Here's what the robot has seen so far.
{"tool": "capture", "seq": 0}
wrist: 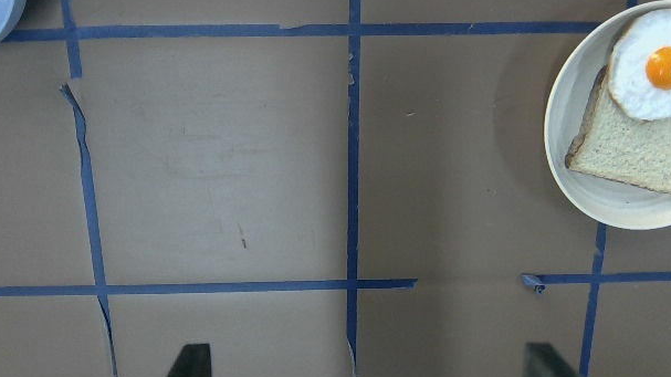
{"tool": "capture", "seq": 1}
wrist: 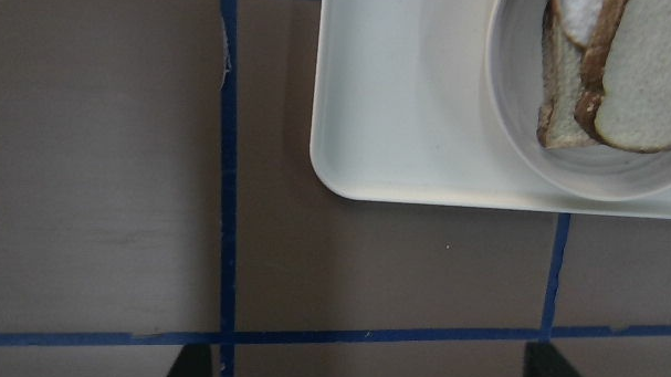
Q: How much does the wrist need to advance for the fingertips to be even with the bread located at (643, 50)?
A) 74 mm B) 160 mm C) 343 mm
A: B) 160 mm
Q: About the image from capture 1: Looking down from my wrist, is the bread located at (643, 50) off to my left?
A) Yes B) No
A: B) No
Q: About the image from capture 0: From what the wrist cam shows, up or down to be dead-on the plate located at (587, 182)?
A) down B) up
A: B) up
